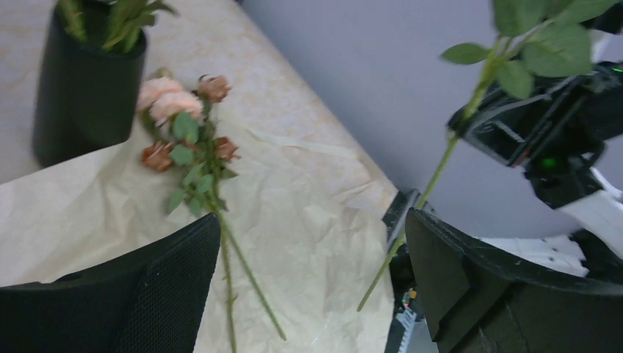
Which side of the bouquet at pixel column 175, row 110 do I put my fingers on to slide it farther from the gripper, left or right, in the camera view?
Right
Suppose the lens faces north horizontally: is the bouquet more to the east or west of the image centre?
West
